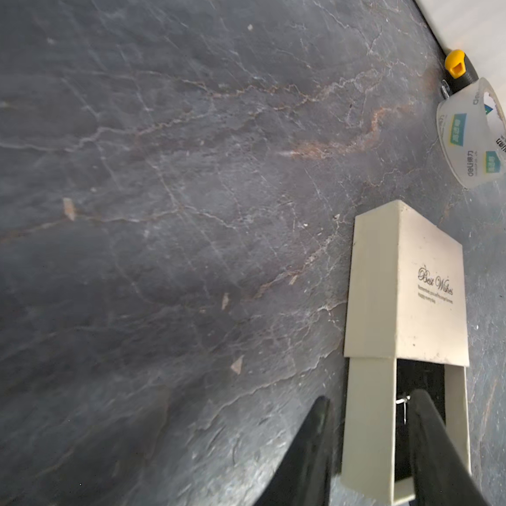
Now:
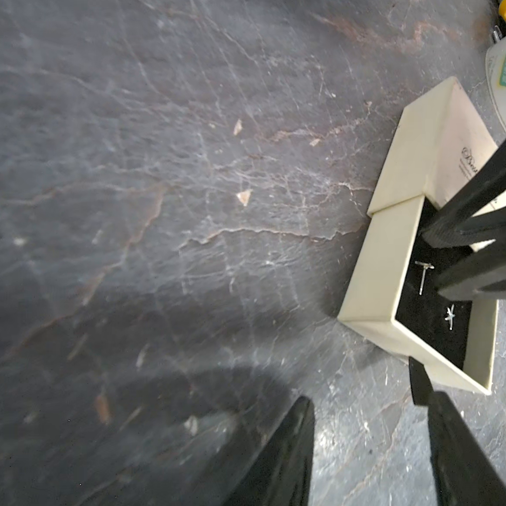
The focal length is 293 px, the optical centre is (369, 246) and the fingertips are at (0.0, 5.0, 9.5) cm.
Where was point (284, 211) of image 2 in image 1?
[273, 361]
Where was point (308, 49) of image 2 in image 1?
[280, 190]
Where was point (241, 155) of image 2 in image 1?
[230, 326]
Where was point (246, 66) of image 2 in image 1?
[226, 236]
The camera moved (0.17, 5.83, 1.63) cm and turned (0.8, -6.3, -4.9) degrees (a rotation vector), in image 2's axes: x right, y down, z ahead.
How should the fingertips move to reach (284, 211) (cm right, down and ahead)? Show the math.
Match in image 1: (273, 361)
Lens distortion: small
Without the rotation = (273, 361) rotated by (-0.8, 6.3, 4.9) degrees = (298, 355)
Shift in y = 355 - 211 = 144 px
Pixels from centre = 355 - 246 = 109 px
Depth = (focal length * move down - pixels from centre * move ahead) / shift = (293 * 5.83 - 109 * 1.63) / 144 = (1708.19 - 177.67) / 144 = 1530.52 / 144 = 10.6 cm
Right of the camera = (x - centre x) * depth / focal length = (284 - 369) * 10.6 / 293 = -3.1 cm
Down from the camera = (y - centre y) * depth / focal length = (211 - 246) * 10.6 / 293 = -1.3 cm
Offset = (right, down, depth) - fingertips = (-3.1, -1.3, 10.6) - (0.0, 5.0, 9.5) = (-3.1, -6.3, 1.1) cm
Between the fingers? no
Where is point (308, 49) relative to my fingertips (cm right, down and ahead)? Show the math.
Match in image 1: (280, 190)
Lens distortion: small
Without the rotation = (280, 190) rotated by (-0.8, 6.3, 4.9) degrees = (319, 190)
Shift in y = 190 - 49 = 141 px
Pixels from centre = 190 - 246 = -56 px
Depth = (focal length * move down - pixels from centre * move ahead) / shift = (293 * 5.83 - (-56) * 1.63) / 141 = (1708.19 - (-91.28)) / 141 = 1799.47 / 141 = 12.8 cm
Right of the camera ≈ -2.7 cm
Down from the camera ≈ -8.1 cm
Offset = (right, down, depth) - fingertips = (-2.7, -8.1, 12.8) - (0.0, 5.0, 9.5) = (-2.7, -13.1, 3.3) cm
Between the fingers? no
